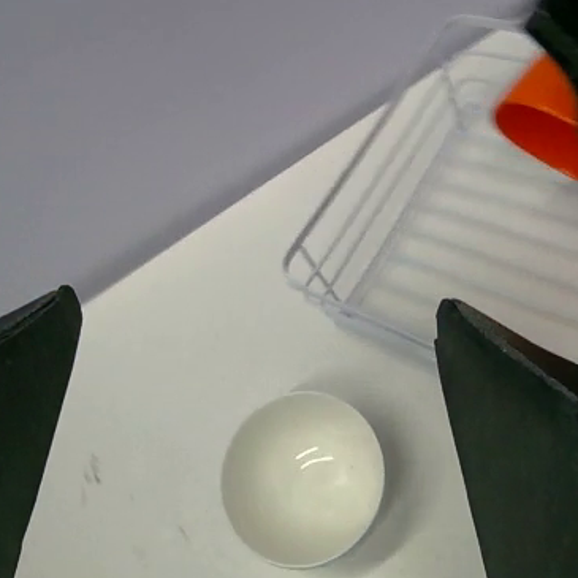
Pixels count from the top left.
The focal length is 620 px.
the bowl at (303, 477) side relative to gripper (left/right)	right
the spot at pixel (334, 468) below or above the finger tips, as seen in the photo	below
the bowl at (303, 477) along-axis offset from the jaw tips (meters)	0.082
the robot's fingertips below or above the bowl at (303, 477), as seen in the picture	above
